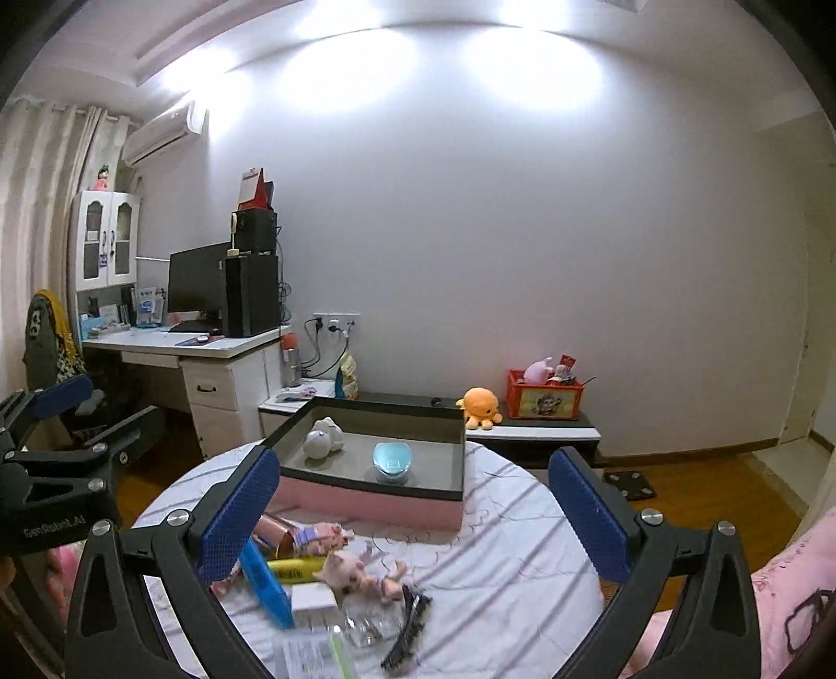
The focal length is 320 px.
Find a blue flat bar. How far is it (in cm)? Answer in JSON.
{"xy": [264, 582], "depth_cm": 21.4}
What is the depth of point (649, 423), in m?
1.444
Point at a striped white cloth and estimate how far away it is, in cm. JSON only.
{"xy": [512, 564], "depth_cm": 27.2}
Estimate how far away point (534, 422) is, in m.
1.266
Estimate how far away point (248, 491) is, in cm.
8.3
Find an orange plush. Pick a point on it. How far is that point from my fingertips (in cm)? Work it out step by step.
Where the fingertips would meet: pixel (413, 447), depth: about 12.9 cm
Orange plush: pixel (478, 405), depth: about 124.1 cm
Forward = object depth - fingertip depth = 124.1 - 12.9 = 111.2 cm
Right of the fingertips: about 26.4 cm
Down from the fingertips: about 14.8 cm
Straight-line distance = sqrt(forward^2 + right^2 + down^2) = sqrt(111.2^2 + 26.4^2 + 14.8^2) = 115.2 cm
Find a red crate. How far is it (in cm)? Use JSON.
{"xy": [543, 399], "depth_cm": 127.9}
